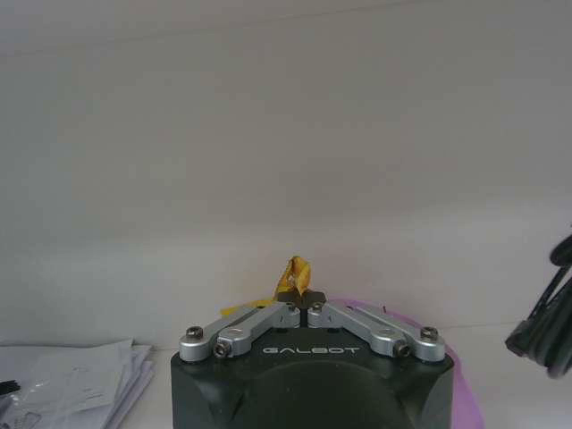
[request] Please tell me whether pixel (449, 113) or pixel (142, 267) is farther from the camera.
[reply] Pixel (142, 267)
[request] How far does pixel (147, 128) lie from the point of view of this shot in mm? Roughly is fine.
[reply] 378 millimeters
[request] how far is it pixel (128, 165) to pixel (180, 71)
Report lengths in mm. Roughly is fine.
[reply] 121 millimeters
